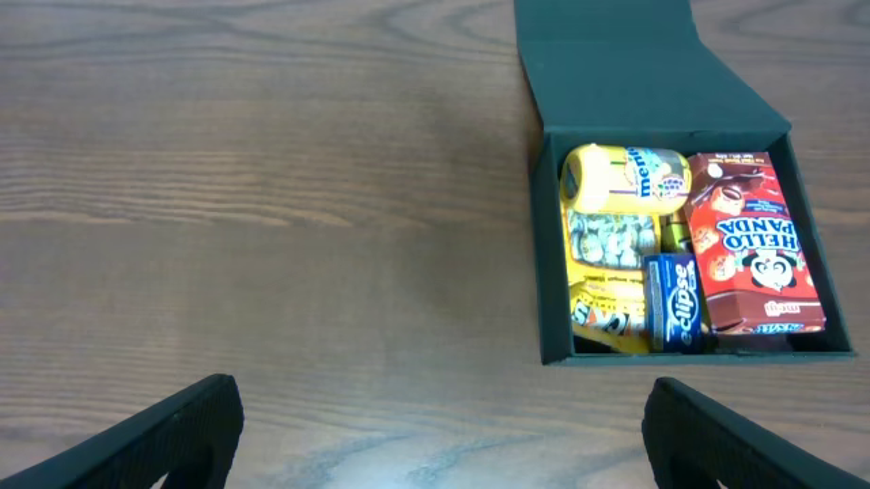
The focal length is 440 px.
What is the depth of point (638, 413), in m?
0.362
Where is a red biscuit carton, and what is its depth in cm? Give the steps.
Position in the image: (756, 280)
Edge pixels: (726, 154), (771, 333)
Span in the image = sqrt((771 - 726)^2 + (333 - 154)^2) = 185 px
Physical span: about 14.3 cm
Depth = focal length * physical span / span in the image = 440 * 14.3 / 185 = 34.0 cm
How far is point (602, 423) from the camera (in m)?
0.360
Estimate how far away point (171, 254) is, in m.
0.414
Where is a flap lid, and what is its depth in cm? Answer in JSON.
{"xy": [623, 69], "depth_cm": 43.3}
